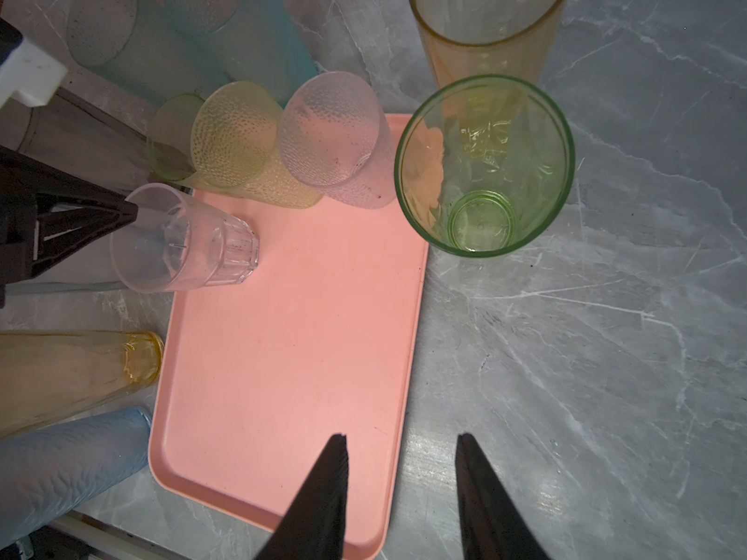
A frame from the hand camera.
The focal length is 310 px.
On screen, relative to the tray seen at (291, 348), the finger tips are lower.
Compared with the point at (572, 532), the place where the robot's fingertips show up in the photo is higher.
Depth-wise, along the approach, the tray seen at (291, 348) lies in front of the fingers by 0.188 meters.
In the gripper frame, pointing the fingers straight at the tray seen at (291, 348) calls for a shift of 0.119 meters to the left and 0.116 meters down.
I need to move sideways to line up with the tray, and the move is 0.119 meters to the left.
